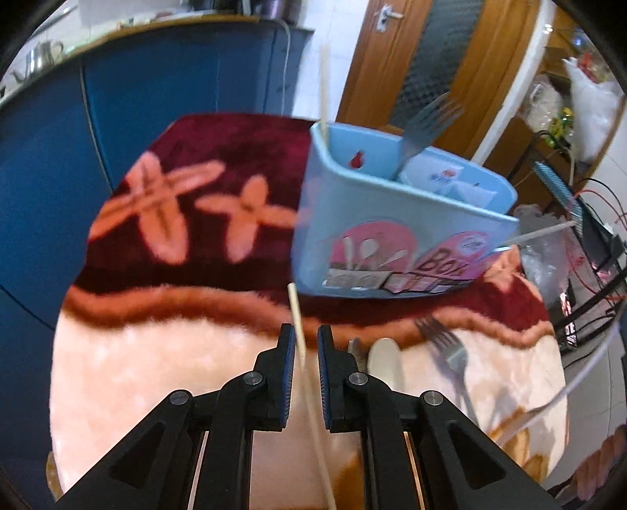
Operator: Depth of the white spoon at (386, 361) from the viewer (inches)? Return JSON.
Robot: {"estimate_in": 5.8}
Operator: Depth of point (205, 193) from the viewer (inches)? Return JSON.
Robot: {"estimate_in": 8.5}
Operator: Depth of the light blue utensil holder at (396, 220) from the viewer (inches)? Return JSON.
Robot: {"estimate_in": 4.6}
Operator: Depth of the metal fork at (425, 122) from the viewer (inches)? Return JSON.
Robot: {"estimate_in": 4.9}
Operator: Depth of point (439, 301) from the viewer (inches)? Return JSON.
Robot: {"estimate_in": 7.9}
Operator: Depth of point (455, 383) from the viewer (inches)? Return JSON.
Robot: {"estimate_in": 6.1}
